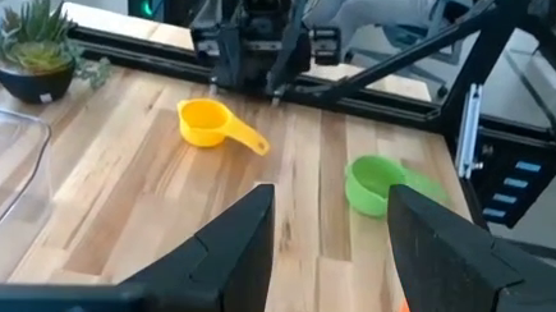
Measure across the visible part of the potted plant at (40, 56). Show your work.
Actual size ~ 10.7 cm
Edge pixels: (2, 85), (67, 37)
Apparent size = sqrt((67 - 2)**2 + (85 - 37)**2) = 81 px
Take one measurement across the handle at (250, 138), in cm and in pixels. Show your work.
Actual size ~ 6.6 cm
Edge pixels: (227, 124), (268, 149)
Apparent size = sqrt((268 - 227)**2 + (149 - 124)**2) = 48 px
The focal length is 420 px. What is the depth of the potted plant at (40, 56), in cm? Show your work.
Distance = focal length * actual size / apparent size = 420 * 10.7 / 81 = 55.5 cm
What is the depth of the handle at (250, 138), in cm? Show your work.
Distance = focal length * actual size / apparent size = 420 * 6.6 / 48 = 57.8 cm
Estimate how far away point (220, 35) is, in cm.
48.6
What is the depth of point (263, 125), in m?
0.662
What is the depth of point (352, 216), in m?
0.550
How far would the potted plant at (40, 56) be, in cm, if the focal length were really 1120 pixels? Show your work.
Distance = focal length * actual size / apparent size = 1120 * 10.7 / 81 = 148.0 cm
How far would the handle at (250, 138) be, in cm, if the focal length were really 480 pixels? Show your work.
Distance = focal length * actual size / apparent size = 480 * 6.6 / 48 = 66.0 cm
